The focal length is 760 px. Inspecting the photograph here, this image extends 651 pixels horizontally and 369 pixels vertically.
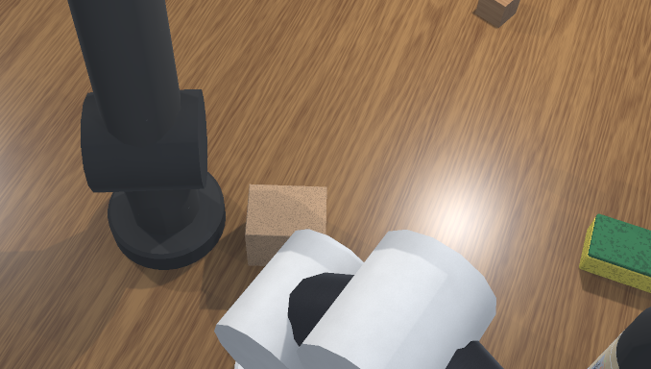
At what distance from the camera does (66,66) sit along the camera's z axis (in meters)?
1.010

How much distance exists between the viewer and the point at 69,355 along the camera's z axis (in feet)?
2.624

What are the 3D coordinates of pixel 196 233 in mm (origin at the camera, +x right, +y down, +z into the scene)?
(-143, 54, 844)

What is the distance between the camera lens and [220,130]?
3.161 ft

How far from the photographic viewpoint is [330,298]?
56.2 centimetres

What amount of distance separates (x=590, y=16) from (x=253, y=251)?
1.998 ft

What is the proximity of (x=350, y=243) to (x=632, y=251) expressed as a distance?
30.8cm

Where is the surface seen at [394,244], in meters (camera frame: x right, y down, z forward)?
(0.048, 0.042, 0.543)

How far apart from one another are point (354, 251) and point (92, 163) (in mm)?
318

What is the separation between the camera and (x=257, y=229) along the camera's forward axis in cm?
80.6

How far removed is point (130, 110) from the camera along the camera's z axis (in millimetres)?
670

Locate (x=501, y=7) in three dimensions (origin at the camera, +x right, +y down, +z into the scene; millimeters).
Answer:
(240, -242, 1046)

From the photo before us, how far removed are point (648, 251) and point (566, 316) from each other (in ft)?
0.380

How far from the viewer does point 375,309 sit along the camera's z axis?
505 millimetres

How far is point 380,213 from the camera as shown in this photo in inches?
35.68

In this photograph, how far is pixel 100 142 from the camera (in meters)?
0.704

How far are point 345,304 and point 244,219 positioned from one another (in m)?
0.392
